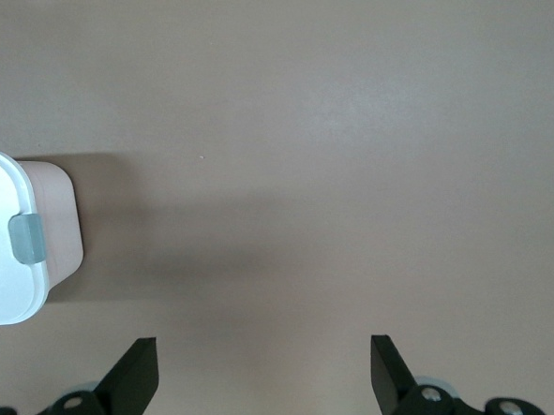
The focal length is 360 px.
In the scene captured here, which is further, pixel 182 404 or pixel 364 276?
pixel 182 404

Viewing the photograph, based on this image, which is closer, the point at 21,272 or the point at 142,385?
the point at 142,385

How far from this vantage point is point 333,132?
1.866ft

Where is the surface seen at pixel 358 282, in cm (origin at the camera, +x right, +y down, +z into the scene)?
(13.8, 12.6, 60.6)

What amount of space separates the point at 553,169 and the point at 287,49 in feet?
1.500

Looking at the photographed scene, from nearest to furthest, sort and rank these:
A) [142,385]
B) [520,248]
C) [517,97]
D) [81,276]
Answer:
[142,385] < [517,97] < [520,248] < [81,276]

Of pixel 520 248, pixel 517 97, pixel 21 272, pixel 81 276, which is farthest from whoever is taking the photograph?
pixel 81 276

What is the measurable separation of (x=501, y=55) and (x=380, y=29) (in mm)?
188

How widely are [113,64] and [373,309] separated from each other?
581 mm

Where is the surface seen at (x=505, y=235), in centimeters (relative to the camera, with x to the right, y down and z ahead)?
(37.3, 4.6, 57.6)

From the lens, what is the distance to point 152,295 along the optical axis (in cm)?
63.4

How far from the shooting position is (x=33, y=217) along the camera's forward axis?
0.469 meters

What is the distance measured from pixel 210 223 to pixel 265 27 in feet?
1.045

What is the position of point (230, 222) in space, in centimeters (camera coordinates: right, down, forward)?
(-7.7, 2.5, 60.4)

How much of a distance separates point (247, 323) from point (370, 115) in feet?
1.327

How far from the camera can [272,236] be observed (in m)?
0.603

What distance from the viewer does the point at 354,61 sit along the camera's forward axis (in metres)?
0.549

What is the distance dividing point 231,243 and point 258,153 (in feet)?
0.512

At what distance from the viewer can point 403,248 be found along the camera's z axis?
1.940 feet

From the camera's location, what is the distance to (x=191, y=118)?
58.1 centimetres

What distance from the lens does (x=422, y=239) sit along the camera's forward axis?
587mm

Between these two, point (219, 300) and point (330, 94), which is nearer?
point (330, 94)

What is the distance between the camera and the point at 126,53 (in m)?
0.571
